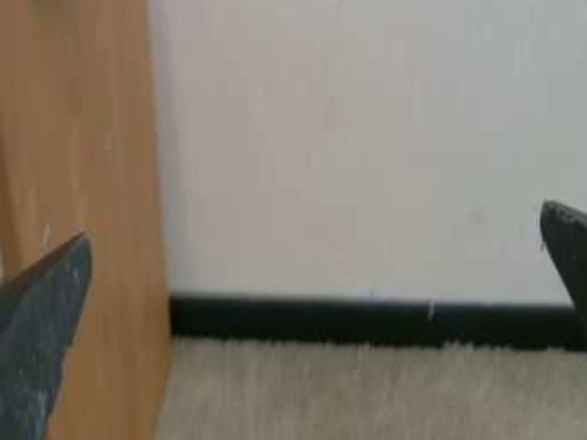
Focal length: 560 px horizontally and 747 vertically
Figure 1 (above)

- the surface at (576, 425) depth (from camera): 0.696 m
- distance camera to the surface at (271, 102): 0.687 m
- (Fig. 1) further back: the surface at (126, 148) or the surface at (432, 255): the surface at (432, 255)
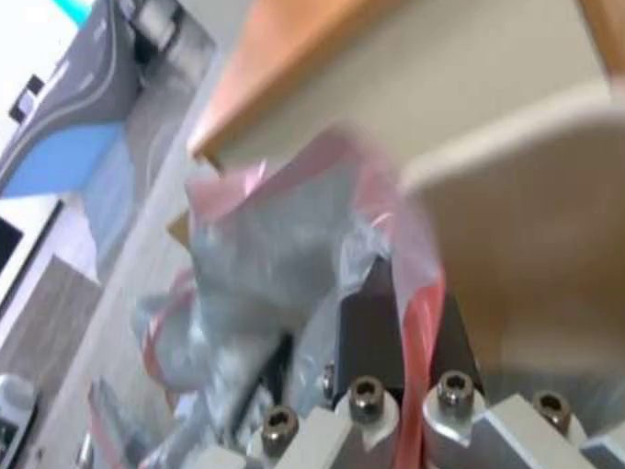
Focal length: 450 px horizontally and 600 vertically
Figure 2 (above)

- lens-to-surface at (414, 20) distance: 0.348 m
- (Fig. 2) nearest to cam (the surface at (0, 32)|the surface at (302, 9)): the surface at (302, 9)
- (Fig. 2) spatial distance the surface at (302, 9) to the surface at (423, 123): 0.144 m
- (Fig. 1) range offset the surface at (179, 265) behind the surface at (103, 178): 0.307 m
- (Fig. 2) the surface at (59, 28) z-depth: 5.504 m
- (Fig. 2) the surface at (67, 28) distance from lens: 5.531 m
